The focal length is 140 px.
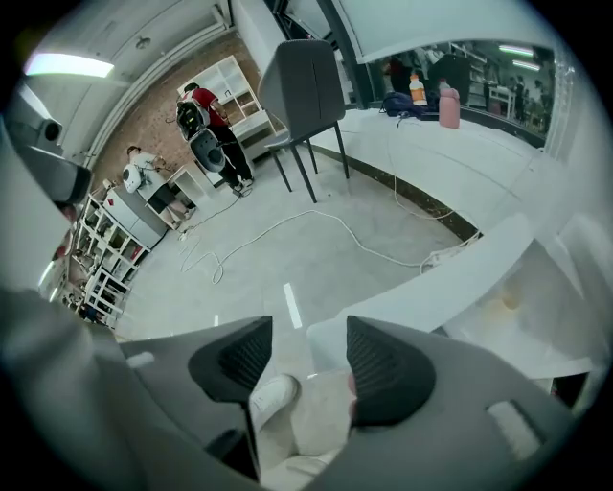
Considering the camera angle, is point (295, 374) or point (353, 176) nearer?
point (295, 374)

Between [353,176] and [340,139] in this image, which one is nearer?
[340,139]

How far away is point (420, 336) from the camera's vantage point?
0.062m

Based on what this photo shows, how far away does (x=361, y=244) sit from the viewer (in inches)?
23.91

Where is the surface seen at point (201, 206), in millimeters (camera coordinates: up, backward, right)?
(666, -2120, -1786)

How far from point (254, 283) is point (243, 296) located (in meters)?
0.084

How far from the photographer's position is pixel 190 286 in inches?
34.52

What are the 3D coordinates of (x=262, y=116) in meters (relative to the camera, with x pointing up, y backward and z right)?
(1.978, -1.734, -0.660)

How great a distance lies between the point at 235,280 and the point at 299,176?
1078mm

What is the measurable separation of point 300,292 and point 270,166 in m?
2.059

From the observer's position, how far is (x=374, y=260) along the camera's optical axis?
1.766ft

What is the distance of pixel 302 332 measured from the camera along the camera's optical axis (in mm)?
465

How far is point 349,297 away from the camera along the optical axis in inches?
19.20

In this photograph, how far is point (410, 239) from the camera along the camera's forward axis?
52.7 centimetres

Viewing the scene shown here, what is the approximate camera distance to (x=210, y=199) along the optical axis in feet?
7.076

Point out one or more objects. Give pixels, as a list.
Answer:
- white shoe (274, 393)
- white cable (333, 218)
- grey chair (302, 85)

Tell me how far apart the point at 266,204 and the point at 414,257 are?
3.583 ft

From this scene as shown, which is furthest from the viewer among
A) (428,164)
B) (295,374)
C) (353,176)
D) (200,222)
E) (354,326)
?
(200,222)
